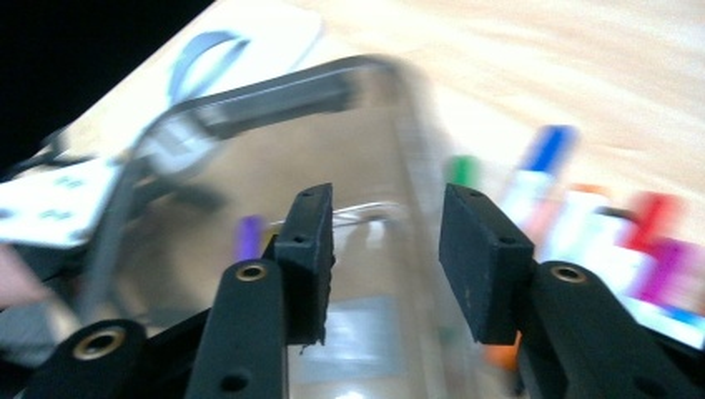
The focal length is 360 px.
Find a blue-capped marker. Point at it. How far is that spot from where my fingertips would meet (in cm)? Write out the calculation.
Where the fingertips would meet: pixel (380, 220), depth ≈ 11.2 cm
Blue-capped marker: pixel (534, 178), depth ≈ 25.4 cm
Forward = object depth - fingertip depth = 25.4 - 11.2 = 14.2 cm
Right of the fingertips ≈ 12.0 cm
Down from the fingertips ≈ -2.1 cm
Straight-line distance = sqrt(forward^2 + right^2 + down^2) = sqrt(14.2^2 + 12.0^2 + (-2.1)^2) = 18.7 cm
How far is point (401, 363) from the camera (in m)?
0.235
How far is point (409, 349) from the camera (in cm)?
23.7
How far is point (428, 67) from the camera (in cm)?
33.9
